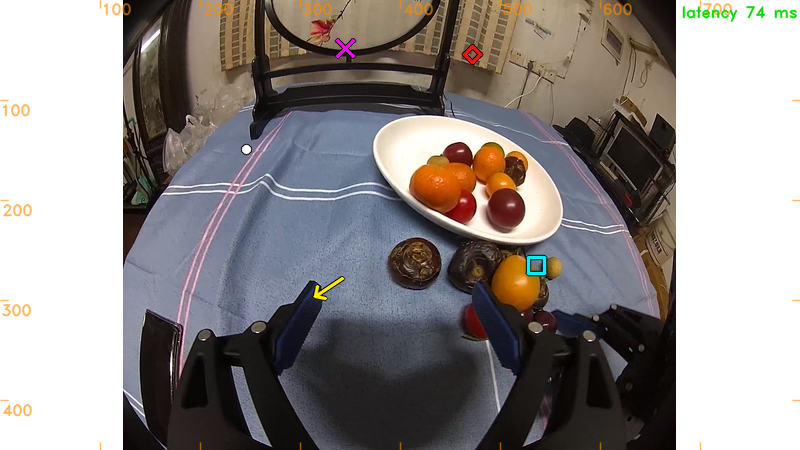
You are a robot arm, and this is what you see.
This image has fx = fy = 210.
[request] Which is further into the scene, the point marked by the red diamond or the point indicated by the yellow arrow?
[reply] the point marked by the red diamond
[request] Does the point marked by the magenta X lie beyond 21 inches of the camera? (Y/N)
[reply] N
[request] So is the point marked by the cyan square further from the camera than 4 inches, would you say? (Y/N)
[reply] Y
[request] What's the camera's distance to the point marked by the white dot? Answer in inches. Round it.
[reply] 10 inches
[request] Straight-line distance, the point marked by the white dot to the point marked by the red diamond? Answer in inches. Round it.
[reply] 36 inches
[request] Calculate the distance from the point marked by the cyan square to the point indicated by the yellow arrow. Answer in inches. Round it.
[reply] 8 inches
